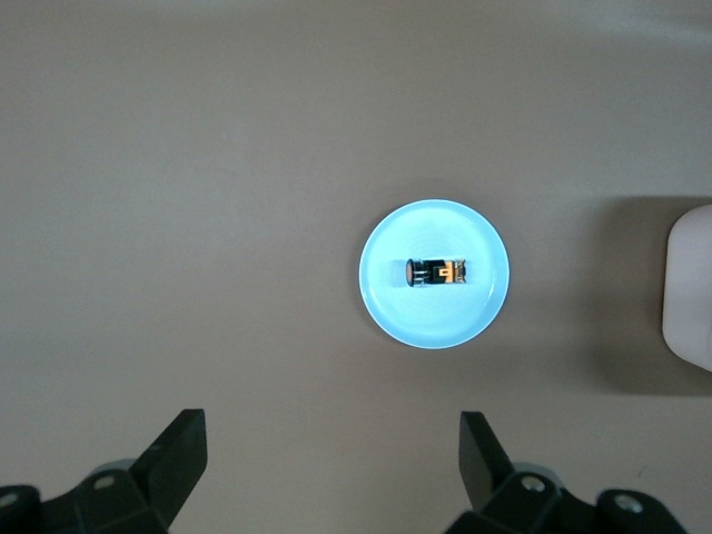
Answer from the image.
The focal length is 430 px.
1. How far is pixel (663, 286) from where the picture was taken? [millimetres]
549
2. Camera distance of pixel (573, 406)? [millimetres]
560
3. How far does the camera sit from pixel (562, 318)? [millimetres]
554
